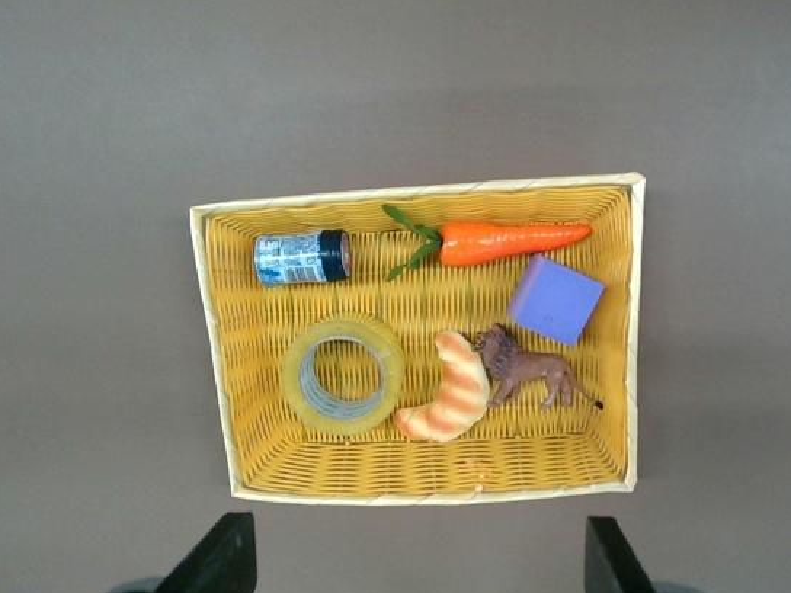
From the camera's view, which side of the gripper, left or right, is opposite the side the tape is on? right
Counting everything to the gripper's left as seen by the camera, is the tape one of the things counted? yes
